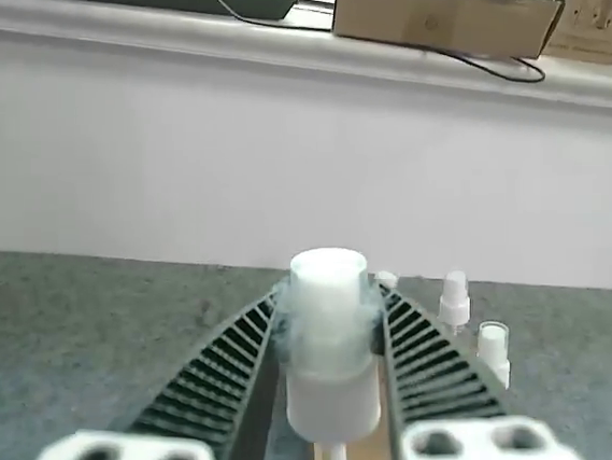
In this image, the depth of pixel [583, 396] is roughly 453 mm.
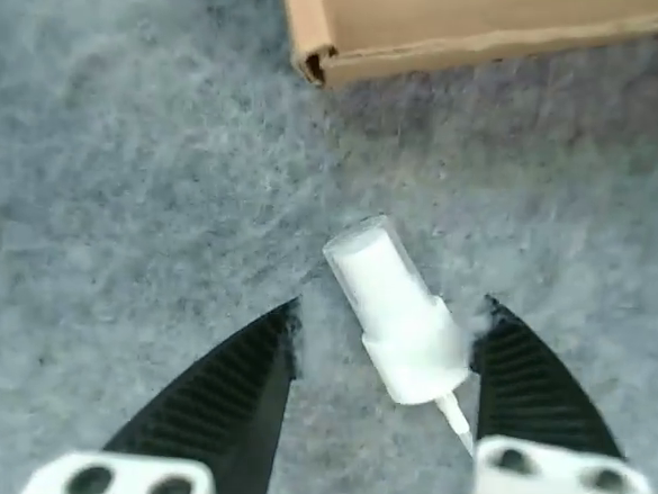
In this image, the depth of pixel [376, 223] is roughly 127 mm.
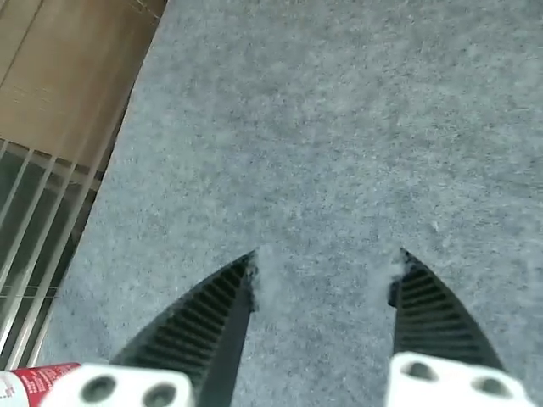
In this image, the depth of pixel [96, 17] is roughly 372 mm.
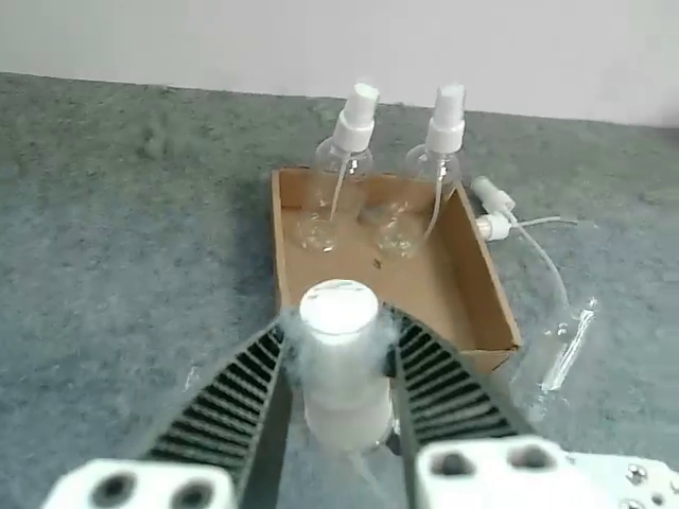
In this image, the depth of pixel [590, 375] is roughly 405 mm.
